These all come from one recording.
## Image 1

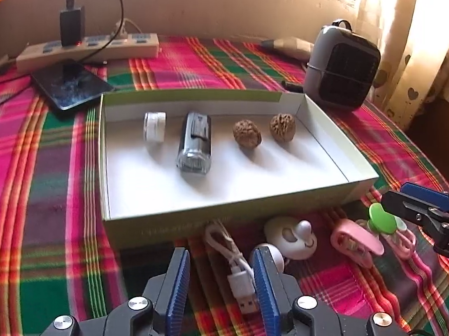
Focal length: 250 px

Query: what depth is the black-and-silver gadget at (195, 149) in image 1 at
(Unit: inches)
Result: 8.0
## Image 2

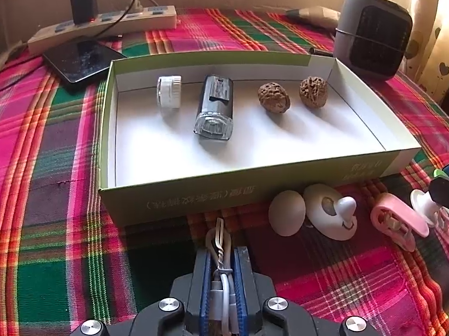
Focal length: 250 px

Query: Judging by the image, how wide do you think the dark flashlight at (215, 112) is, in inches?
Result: 0.9
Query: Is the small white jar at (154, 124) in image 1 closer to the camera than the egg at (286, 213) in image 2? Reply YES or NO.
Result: NO
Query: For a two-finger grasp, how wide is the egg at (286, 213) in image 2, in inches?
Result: 0.8
